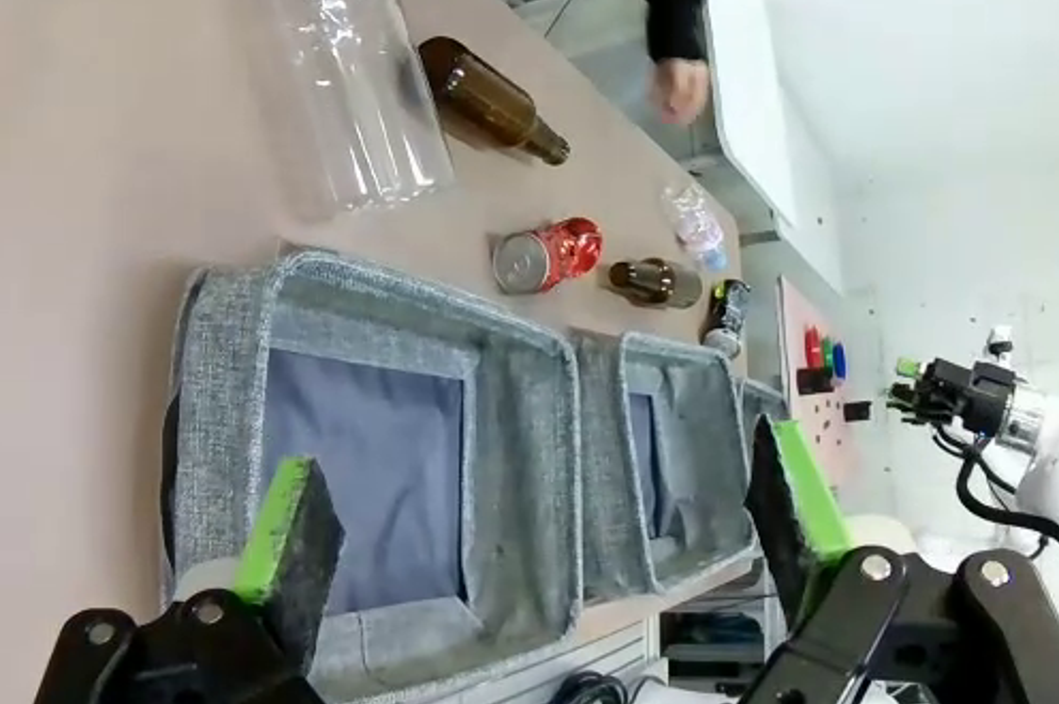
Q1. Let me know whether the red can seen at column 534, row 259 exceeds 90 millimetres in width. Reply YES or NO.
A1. NO

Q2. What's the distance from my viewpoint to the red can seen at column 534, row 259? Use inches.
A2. The red can seen at column 534, row 259 sits about 24.0 inches away.

